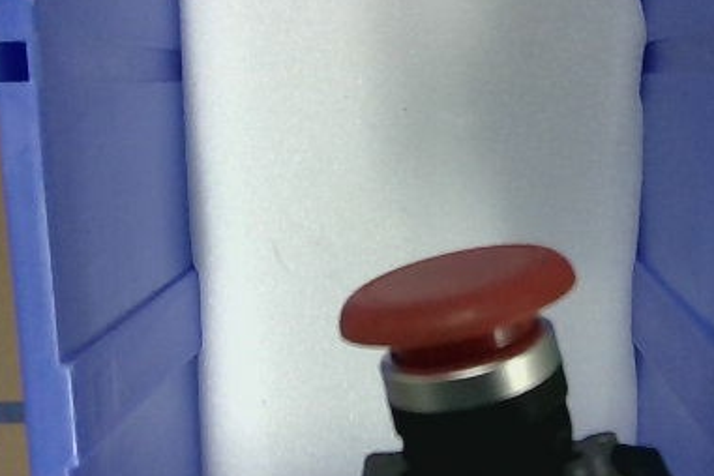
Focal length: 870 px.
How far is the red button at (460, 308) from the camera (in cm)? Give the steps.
Real span: about 4.1 cm
Endpoints: (343, 335), (571, 284)
Span in pixels = sqrt((571 - 343)^2 + (335 - 284)^2) = 234 px
Depth = focal length * real span / span in pixels = 870 * 4.1 / 234 = 15.2 cm
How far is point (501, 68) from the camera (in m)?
0.32
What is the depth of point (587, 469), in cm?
14.0
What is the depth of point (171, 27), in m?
0.31
